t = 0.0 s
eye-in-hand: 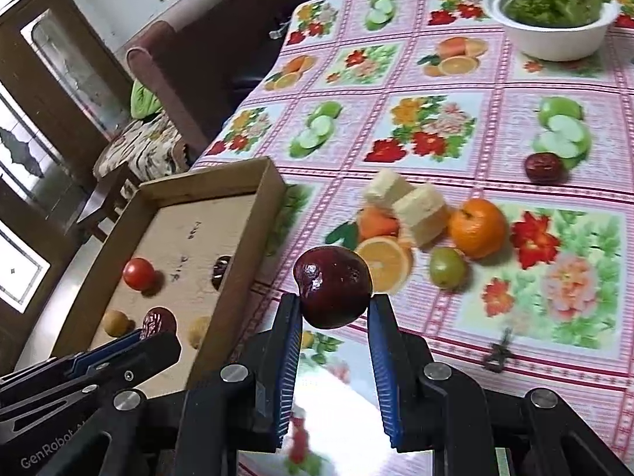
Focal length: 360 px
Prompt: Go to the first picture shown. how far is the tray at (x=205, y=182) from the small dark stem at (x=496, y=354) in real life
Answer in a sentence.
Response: It's about 31.0 cm.

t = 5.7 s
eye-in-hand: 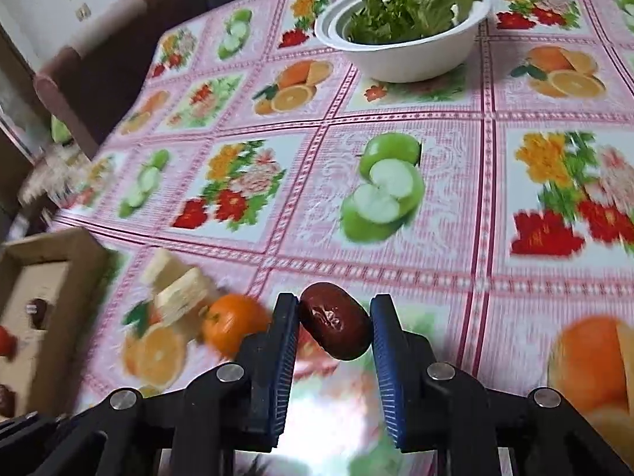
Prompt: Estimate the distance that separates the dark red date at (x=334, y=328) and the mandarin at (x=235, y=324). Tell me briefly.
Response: ~6.7 cm

